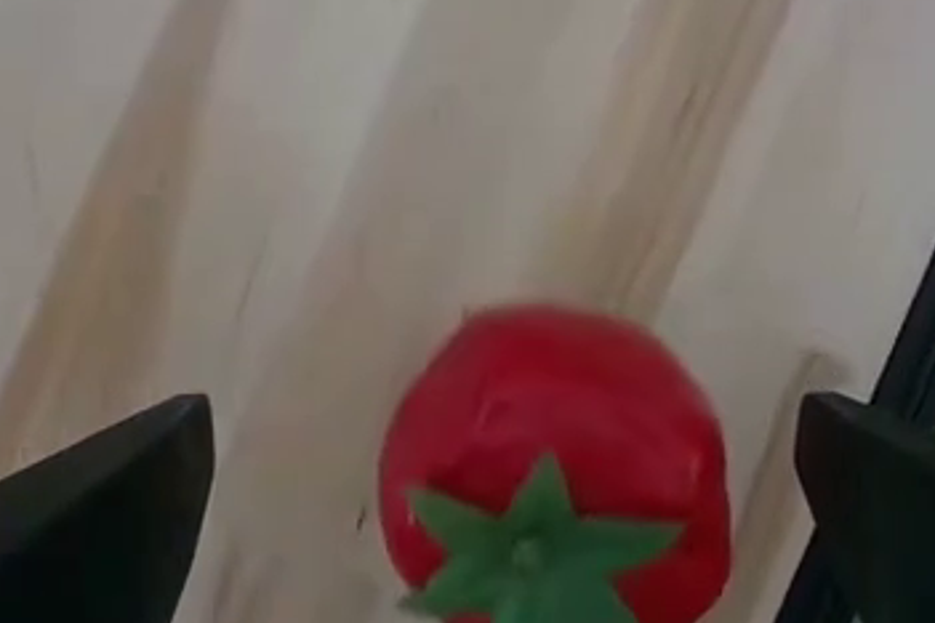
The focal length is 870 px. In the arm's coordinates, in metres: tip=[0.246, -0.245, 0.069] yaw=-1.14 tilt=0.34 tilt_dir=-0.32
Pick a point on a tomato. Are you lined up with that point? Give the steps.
Tomato: pixel (558, 493)
Where the gripper would land: (395, 324)
Offset right in the image ≈ 0.014 m
Offset up in the image ≈ -0.017 m
Image right, in the arm's axes = (cos(yaw), sin(yaw)) = (cos(-1.14), sin(-1.14)) = (0.418, -0.909)
Image up, in the arm's axes = (-sin(yaw), cos(yaw)) = (0.909, 0.418)
Move = offset right * image right + offset up * image up = 0.014 * (0.418, -0.909) + (-0.017) * (0.909, 0.418) = (-0.010, -0.020) m
Target = tip + move = (0.246, -0.245) + (-0.010, -0.020) = (0.236, -0.265) m
Distance to move = sqrt((-0.010)^2 + (-0.020)^2) = 0.022 m
Lined up (within 0.02 m)? 0.022 >= 0.02, so no
